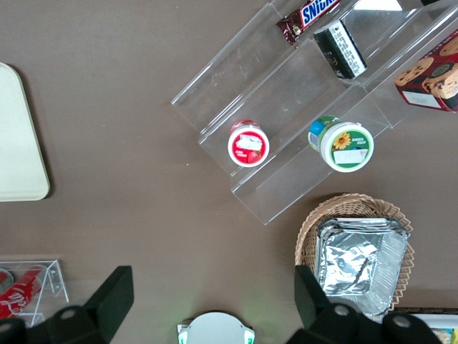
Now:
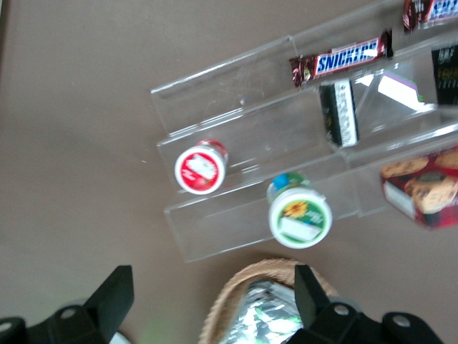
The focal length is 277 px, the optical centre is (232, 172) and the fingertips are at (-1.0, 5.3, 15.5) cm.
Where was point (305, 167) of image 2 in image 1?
[329, 108]
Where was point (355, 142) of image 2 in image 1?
[364, 68]
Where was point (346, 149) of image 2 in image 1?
[358, 78]
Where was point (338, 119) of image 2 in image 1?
[342, 55]
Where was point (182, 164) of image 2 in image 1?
[233, 147]
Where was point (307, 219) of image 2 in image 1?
[354, 145]
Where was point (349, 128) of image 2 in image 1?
[355, 59]
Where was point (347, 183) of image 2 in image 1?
[369, 106]
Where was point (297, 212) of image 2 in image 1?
[344, 142]
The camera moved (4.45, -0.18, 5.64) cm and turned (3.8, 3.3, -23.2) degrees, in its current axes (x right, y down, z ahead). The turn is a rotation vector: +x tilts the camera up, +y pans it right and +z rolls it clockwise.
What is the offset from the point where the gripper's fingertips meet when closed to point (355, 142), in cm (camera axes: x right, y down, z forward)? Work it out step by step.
In image 1: (364, 68)
Lens distortion: small, but the parallax is too slight for a reliable depth
Depth by eye ≈ 32.0 cm
Right of the camera = (x - centre x) * depth / focal length = (355 - 232) * 32.0 / 277 = 14.2 cm
Down from the camera = (y - centre y) * depth / focal length = (142 - 172) * 32.0 / 277 = -3.5 cm
From the fingertips = (right, down, depth) - fingertips = (14.2, -3.5, 32.0) - (-1.0, 5.3, 15.5) = (15.2, -8.8, 16.5) cm
Would closing now pinch that exact spot? no
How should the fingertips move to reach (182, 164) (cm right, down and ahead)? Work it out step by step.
In image 1: (233, 147)
Lens distortion: small
With the camera's turn undone = (233, 147) rotated by (-3.8, -3.3, 23.2) degrees = (224, 164)
Shift in x = 224 - 182 = 42 px
Pixels from centre = 224 - 232 = -8 px
Depth = (focal length * move right - pixels from centre * move ahead) / shift = (277 * 4.45 - (-8) * 5.64) / 42 = (1232.65 - (-45.12)) / 42 = 1277.77 / 42 = 30.4 cm
Right of the camera = (x - centre x) * depth / focal length = (182 - 232) * 30.4 / 277 = -5.5 cm
Down from the camera = (y - centre y) * depth / focal length = (164 - 172) * 30.4 / 277 = -0.9 cm
From the fingertips = (right, down, depth) - fingertips = (-5.5, -0.9, 30.4) - (-1.0, 5.3, 15.5) = (-4.5, -6.2, 14.9) cm
Would closing now pinch that exact spot? no
